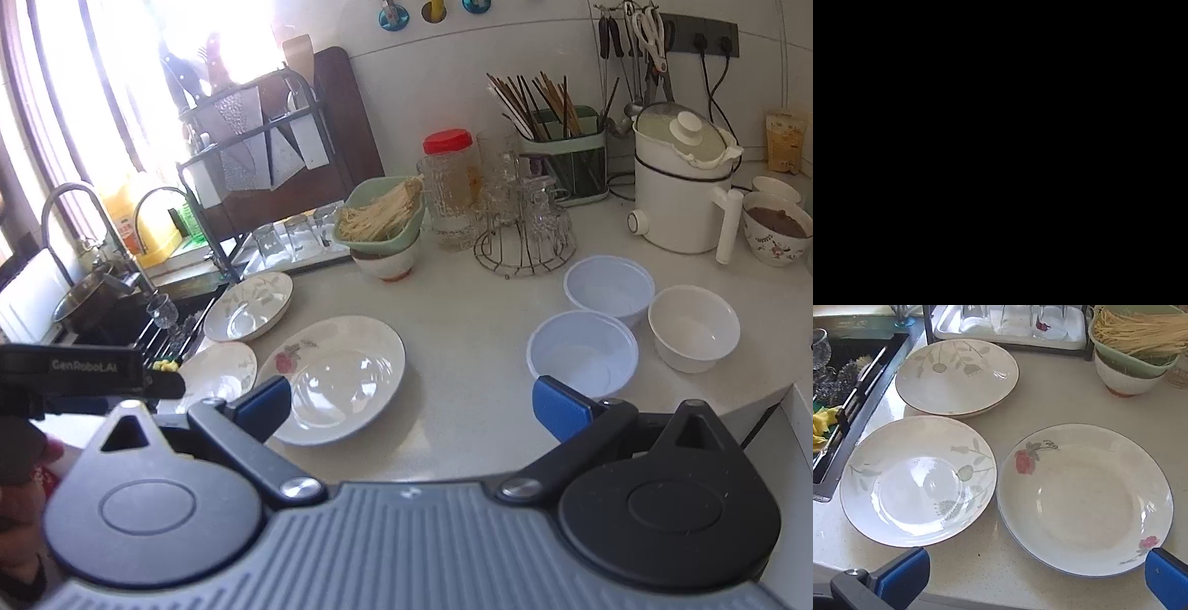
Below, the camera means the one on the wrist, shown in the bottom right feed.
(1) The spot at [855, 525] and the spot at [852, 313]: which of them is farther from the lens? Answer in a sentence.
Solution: Measured from the camera, the farther of the spot at [855, 525] and the spot at [852, 313] is the spot at [852, 313].
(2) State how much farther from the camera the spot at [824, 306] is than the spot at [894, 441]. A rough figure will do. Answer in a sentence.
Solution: Measured from the camera, the spot at [824, 306] sits behind the spot at [894, 441] by 31 centimetres.
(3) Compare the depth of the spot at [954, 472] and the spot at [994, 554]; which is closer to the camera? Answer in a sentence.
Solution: Depth-wise, of the spot at [954, 472] and the spot at [994, 554], the nearer is the spot at [994, 554].
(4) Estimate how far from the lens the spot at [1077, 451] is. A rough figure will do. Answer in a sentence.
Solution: Relative to the camera, the spot at [1077, 451] sits at a depth of 44 centimetres.
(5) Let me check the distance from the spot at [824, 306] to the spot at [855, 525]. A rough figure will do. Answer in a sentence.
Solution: The distance separating the spot at [824, 306] and the spot at [855, 525] is roughly 67 centimetres.
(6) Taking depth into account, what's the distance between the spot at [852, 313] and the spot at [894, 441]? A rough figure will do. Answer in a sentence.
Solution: Between the spot at [852, 313] and the spot at [894, 441], the distance is 46 centimetres.
